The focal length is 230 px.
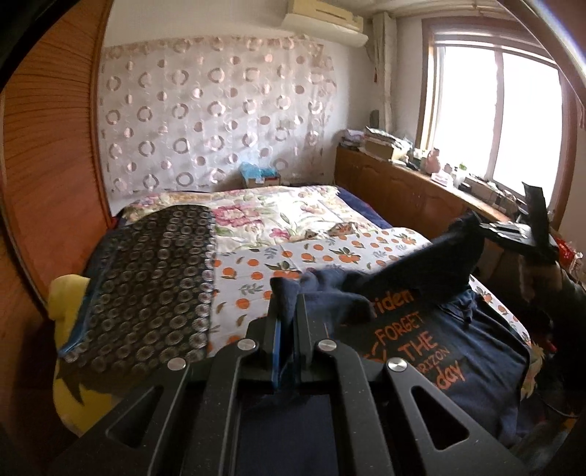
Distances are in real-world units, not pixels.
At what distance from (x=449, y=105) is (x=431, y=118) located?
0.24m

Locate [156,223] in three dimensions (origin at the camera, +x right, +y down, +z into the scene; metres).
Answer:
(-0.213, -0.039, 0.325)

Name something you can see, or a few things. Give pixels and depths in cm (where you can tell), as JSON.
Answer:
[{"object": "dark ring-patterned folded cloth", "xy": [154, 278]}, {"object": "cluttered low cabinet", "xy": [410, 182], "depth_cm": 147.0}, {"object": "orange-print sheet", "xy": [329, 252], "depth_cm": 43.6}, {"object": "small navy shirt", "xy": [457, 351]}]

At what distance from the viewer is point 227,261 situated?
390 mm

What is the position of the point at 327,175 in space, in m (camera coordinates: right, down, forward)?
(0.421, -0.752, 2.283)

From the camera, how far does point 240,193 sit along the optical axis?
4.471 ft

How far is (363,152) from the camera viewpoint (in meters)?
1.87

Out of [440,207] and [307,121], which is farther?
[307,121]

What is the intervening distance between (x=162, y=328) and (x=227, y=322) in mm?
105

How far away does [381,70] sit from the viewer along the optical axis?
1.57 m

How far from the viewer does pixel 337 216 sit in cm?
121.8

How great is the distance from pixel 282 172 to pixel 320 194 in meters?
0.77

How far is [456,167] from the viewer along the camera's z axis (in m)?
1.32

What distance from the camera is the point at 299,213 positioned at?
1205mm

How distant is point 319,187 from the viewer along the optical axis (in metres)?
1.57

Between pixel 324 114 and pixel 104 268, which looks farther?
pixel 324 114

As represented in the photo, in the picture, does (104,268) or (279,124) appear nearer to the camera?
(104,268)

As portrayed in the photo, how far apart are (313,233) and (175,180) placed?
1433mm
